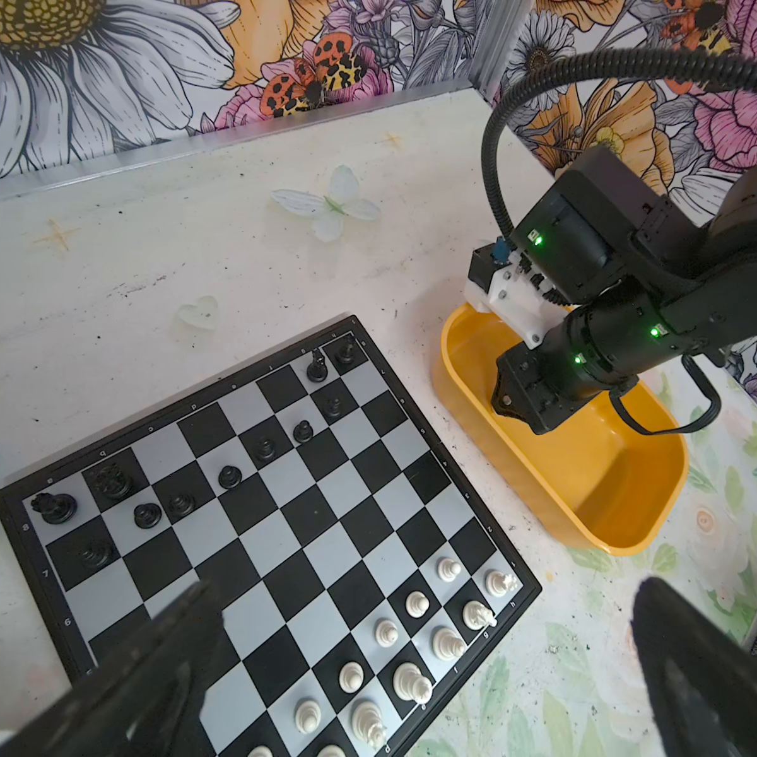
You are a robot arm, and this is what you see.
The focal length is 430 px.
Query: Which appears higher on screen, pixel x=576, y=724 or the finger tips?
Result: The finger tips are higher in the photo.
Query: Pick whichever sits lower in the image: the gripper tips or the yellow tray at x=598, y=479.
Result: In the image, the gripper tips appear lower than the yellow tray at x=598, y=479.
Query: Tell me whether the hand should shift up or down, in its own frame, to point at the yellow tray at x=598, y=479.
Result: Shift down.
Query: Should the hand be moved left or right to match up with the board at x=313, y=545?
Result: Pretty sure it's left.
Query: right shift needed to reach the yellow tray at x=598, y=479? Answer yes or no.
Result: yes
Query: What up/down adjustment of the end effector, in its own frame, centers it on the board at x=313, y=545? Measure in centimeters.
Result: Go 16.9cm down.
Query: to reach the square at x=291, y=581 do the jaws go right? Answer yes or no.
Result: no
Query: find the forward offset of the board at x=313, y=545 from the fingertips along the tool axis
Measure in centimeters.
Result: The board at x=313, y=545 is 16.9cm ahead.
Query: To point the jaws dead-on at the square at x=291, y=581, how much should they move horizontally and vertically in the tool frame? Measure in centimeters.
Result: You'd move 9.7cm left and 18.0cm down.
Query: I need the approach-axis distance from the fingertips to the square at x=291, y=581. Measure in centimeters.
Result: Looks like 14.8cm.
